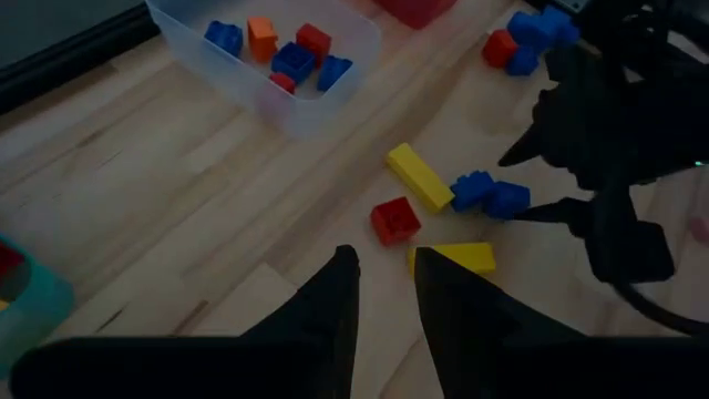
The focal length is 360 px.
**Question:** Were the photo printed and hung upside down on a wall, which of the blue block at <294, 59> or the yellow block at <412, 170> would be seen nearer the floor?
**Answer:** The blue block

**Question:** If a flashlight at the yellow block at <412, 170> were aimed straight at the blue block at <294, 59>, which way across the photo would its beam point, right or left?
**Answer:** Left

